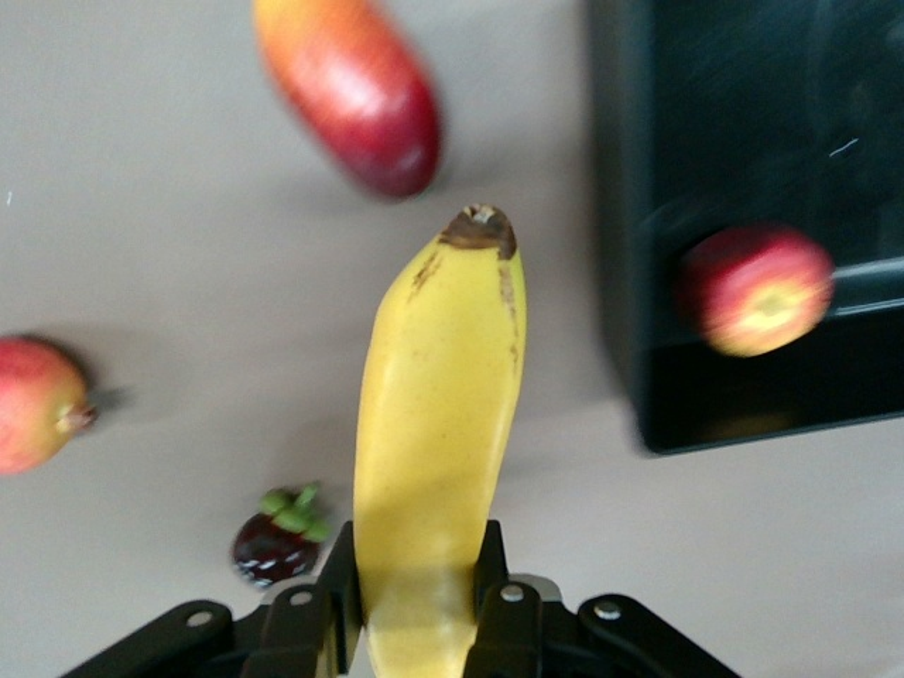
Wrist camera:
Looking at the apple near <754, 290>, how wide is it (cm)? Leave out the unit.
7.1
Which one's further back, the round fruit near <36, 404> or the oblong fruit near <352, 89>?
round fruit
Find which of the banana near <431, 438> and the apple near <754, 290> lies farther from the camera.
apple
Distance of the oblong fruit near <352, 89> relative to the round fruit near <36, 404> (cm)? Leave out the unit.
25.0
